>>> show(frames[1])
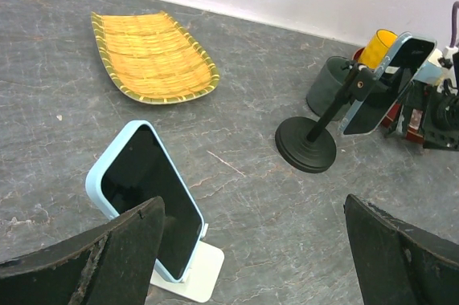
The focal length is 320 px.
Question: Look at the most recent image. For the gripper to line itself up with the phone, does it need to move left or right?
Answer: right

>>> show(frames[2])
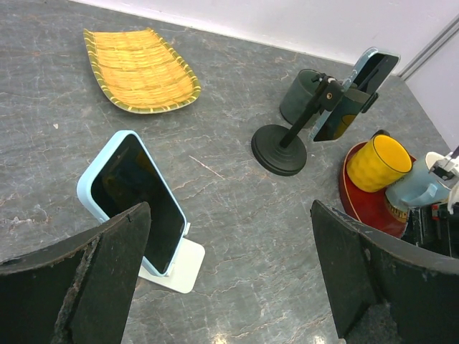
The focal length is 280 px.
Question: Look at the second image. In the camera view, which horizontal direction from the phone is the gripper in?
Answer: left

